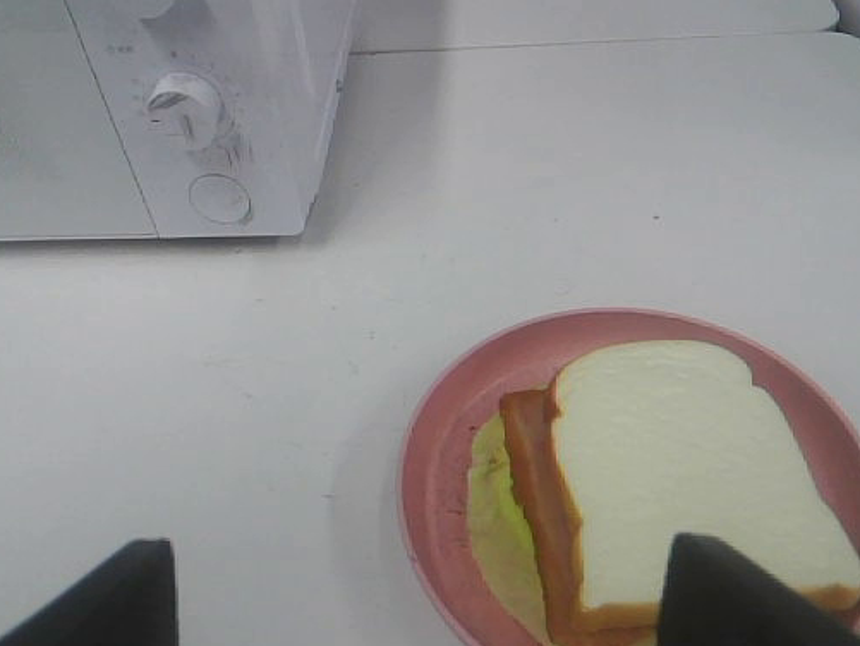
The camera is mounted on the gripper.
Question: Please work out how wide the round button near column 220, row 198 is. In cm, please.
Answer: The round button near column 220, row 198: about 3.6 cm.

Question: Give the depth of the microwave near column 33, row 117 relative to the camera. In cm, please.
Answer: I'd estimate 47.7 cm.

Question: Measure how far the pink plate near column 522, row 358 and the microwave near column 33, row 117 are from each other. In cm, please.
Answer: About 29.9 cm apart.

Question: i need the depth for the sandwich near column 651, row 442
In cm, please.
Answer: Looks like 36.1 cm.

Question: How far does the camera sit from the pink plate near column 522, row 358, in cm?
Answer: Roughly 44.9 cm from the viewpoint.

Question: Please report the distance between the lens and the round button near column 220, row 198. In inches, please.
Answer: Somewhere near 20.0 in.

